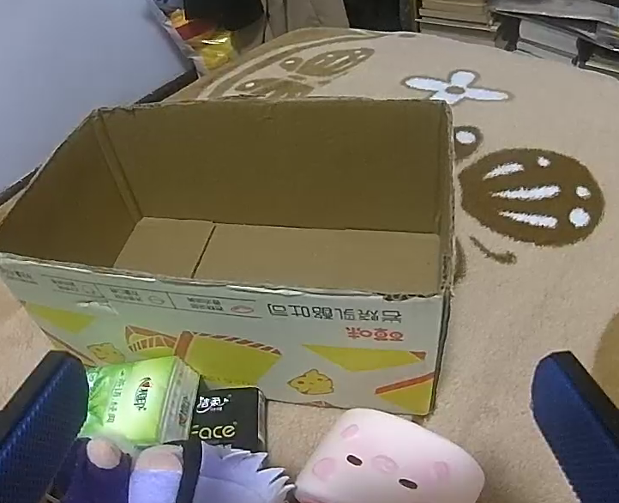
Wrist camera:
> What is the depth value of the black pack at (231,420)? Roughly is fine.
That's 27 cm.
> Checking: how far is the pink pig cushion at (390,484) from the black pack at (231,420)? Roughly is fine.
Just about 10 cm.
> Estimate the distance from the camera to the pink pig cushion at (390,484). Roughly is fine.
The camera is 21 cm from the pink pig cushion at (390,484).
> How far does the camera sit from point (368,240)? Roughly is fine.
Point (368,240) sits about 37 cm away.
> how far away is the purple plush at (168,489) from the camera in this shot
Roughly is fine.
Roughly 19 cm from the viewpoint.
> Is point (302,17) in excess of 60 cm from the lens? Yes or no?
Yes.
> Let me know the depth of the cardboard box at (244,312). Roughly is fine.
23 cm.
